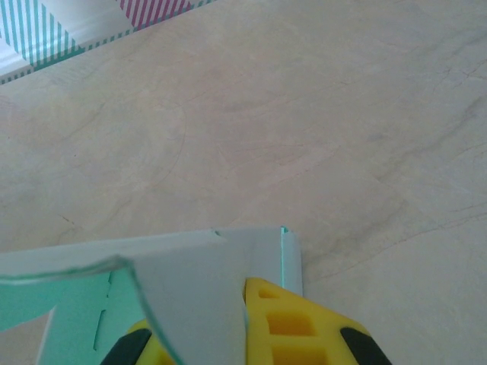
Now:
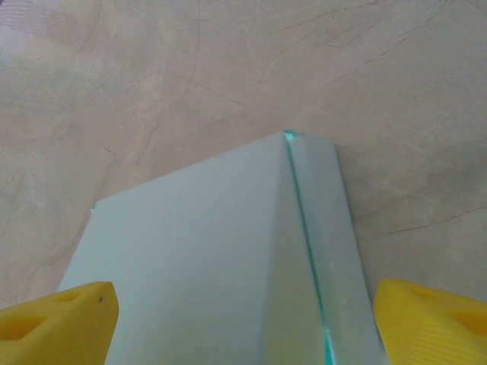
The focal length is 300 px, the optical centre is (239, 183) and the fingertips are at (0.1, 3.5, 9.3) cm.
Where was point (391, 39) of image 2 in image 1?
[311, 164]
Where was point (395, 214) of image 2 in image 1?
[317, 266]
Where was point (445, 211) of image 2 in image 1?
[347, 263]
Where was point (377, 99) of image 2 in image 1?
[304, 195]
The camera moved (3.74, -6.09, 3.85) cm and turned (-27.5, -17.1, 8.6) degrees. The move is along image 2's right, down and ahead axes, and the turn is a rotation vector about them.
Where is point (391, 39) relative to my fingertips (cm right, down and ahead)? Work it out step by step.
Match in image 1: (311, 164)
Lens distortion: small
With the camera's turn undone = (311, 164) rotated by (27.5, 17.1, -8.6) degrees = (425, -39)
Parallax in y = -39 - 39 = -78 px
Pixels from centre = -39 - 183 = -222 px
Depth = (focal length · move down - pixels from centre · move ahead) / parallax = (300 · (-6.09) - (-222) · 3.85) / (-78) = (-1827 - (-854.7)) / (-78) = -972.3 / (-78) = 12.5 cm
Right of the camera = (x - centre x) · depth / focal length = (391 - 239) · 12.5 / 300 = 6.3 cm
Down from the camera = (y - centre y) · depth / focal length = (39 - 183) · 12.5 / 300 = -6.0 cm
From the fingertips = (right, down, depth) - fingertips = (6.3, -6.0, 12.5) - (0.1, 3.5, 9.3) = (6.2, -9.5, 3.2) cm
Would the fingertips close on that exact spot? no
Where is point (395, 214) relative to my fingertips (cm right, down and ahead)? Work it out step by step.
Match in image 1: (317, 266)
Lens distortion: small
With the camera's turn undone = (317, 266) rotated by (27.5, 17.1, -8.6) degrees = (426, 98)
Parallax in y = 98 - 214 = -116 px
Pixels from centre = 98 - 183 = -85 px
Depth = (focal length · move down - pixels from centre · move ahead) / parallax = (300 · (-6.09) - (-85) · 3.85) / (-116) = (-1827 - (-327.25)) / (-116) = -1499.75 / (-116) = 12.9 cm
Right of the camera = (x - centre x) · depth / focal length = (395 - 239) · 12.9 / 300 = 6.7 cm
Down from the camera = (y - centre y) · depth / focal length = (214 - 183) · 12.9 / 300 = 1.3 cm
From the fingertips = (right, down, depth) - fingertips = (6.7, 1.3, 12.9) - (0.1, 3.5, 9.3) = (6.6, -2.2, 3.6) cm
Would the fingertips close on that exact spot? no
